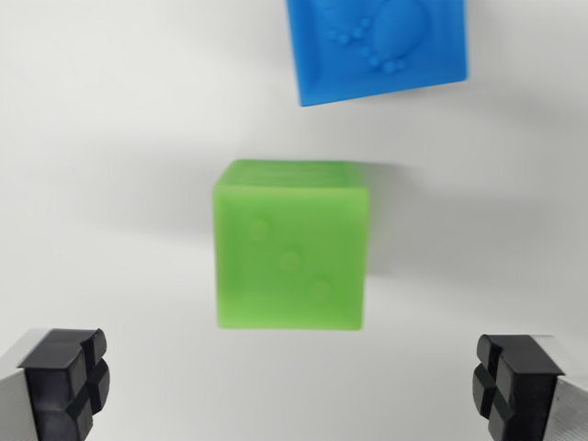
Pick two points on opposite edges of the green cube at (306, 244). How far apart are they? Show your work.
Real size ≈ 5.2 cm
Opposite edges: (215, 243), (366, 245)
Size in pixels = √((366 − 215)² + (245 − 243)²) = 151 px
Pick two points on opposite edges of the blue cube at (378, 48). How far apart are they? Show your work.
Real size ≈ 5.2 cm
Opposite edges: (294, 53), (464, 44)
Size in pixels = √((464 − 294)² + (53 − 44)²) = 170 px
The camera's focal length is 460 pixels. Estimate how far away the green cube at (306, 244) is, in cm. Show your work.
Depth = focal length × real size / size in pixels = 460 × 5.2 / 151 = 15.8 cm
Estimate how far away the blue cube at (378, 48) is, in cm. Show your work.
Depth = focal length × real size / size in pixels = 460 × 5.2 / 170 = 14.1 cm
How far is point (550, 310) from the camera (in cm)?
22.2
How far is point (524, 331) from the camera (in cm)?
22.6
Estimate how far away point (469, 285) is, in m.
0.22
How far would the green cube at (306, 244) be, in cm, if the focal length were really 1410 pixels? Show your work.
Depth = focal length × real size / size in pixels = 1410 × 5.2 / 151 = 48.6 cm
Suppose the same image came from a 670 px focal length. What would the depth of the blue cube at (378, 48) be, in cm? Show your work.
Depth = focal length × real size / size in pixels = 670 × 5.2 / 170 = 20.5 cm
